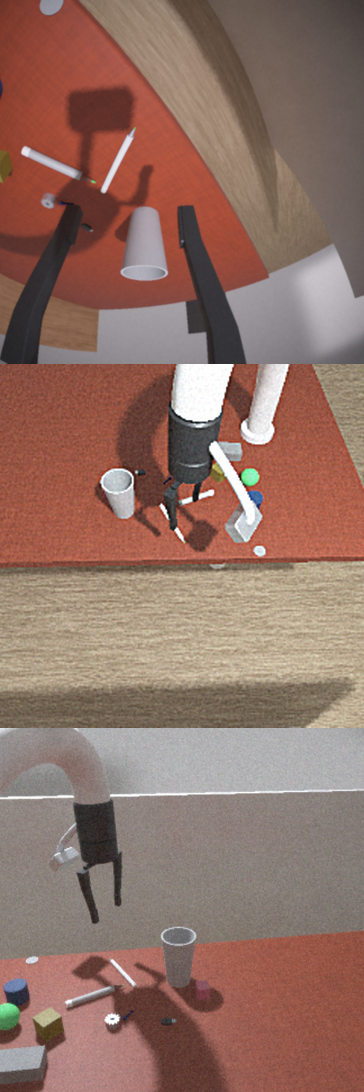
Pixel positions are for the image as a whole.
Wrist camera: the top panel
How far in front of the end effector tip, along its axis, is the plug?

10.6cm

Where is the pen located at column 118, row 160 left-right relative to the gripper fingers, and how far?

left 2.9cm

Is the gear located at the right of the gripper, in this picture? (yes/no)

no

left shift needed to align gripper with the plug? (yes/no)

yes

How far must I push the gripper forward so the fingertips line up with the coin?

10.8cm

